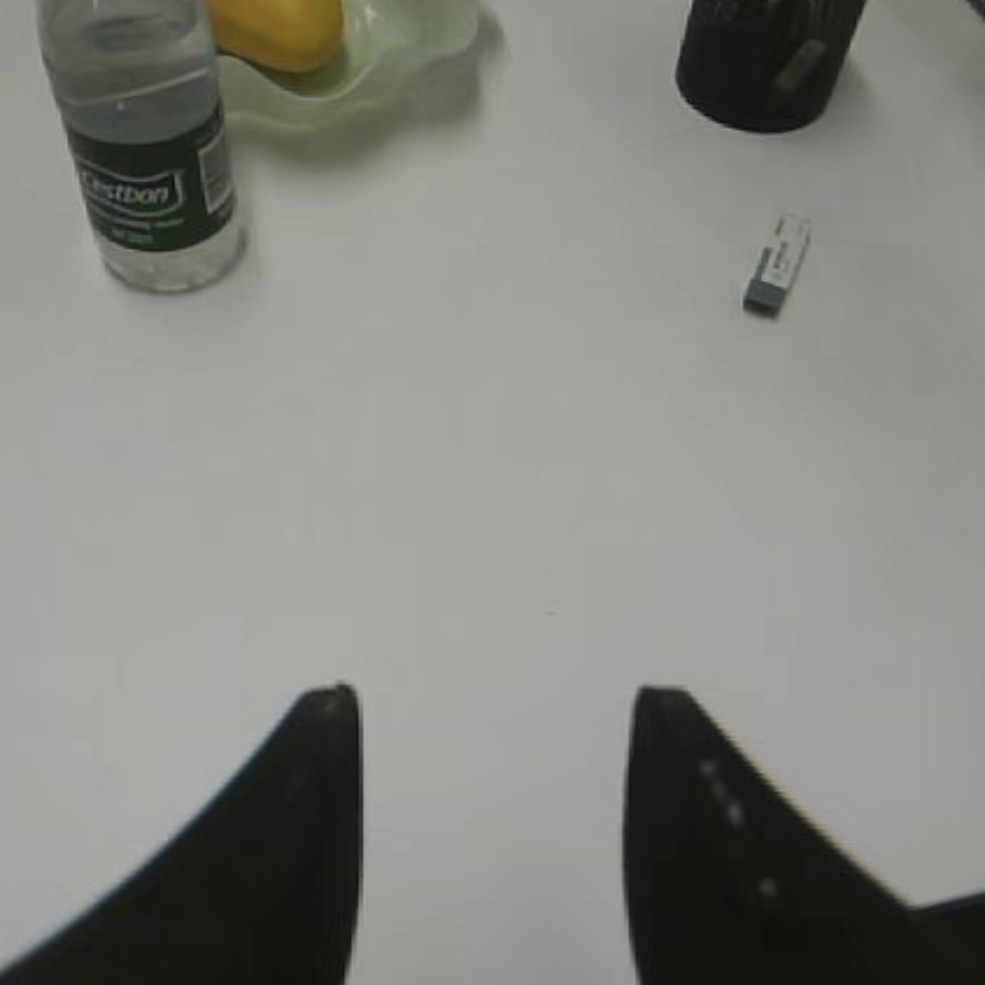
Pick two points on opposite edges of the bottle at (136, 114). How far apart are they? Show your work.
True span ≈ 5.9 cm
Edge pixels: (63, 129), (223, 97)
Span in pixels = sqrt((223 - 63)^2 + (129 - 97)^2) = 163 px
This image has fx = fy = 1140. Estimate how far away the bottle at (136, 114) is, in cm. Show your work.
Distance from the camera = focal length * true span / span in pixels = 1140 * 5.9 / 163 = 41.3 cm
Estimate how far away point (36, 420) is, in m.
0.440
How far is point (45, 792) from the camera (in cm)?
35.4
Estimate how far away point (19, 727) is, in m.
0.366
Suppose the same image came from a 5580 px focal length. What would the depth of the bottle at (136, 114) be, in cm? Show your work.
Distance from the camera = focal length * true span / span in pixels = 5580 * 5.9 / 163 = 202.0 cm
